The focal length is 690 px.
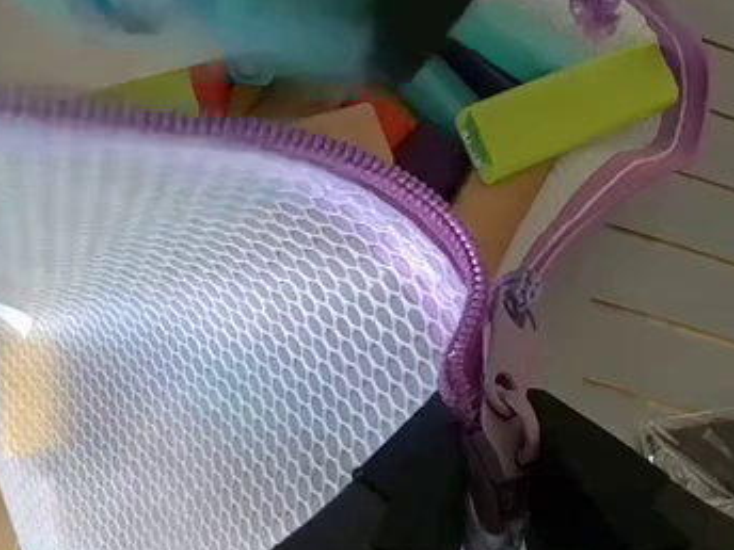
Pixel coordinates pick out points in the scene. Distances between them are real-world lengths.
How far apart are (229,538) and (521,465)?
0.299 ft

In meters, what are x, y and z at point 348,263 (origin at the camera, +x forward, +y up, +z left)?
(0.128, 0.002, 0.003)

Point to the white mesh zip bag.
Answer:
(201, 359)

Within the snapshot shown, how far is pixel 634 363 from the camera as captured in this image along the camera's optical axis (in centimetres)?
27.3

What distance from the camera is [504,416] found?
0.308 feet

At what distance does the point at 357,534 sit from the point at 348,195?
0.227 feet

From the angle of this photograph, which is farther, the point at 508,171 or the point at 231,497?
the point at 508,171

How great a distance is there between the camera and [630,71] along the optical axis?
25.8cm

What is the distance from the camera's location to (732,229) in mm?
287

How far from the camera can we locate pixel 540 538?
86 mm

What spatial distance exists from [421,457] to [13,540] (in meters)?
0.22

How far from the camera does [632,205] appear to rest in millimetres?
287

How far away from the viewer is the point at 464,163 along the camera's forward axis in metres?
0.28

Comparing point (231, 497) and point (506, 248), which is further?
point (506, 248)

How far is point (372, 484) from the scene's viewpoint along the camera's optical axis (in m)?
0.07

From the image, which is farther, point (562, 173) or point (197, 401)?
point (562, 173)

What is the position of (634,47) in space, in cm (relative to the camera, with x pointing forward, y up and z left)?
(26.2, 8.8, -10.3)

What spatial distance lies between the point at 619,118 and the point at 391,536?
0.769 ft
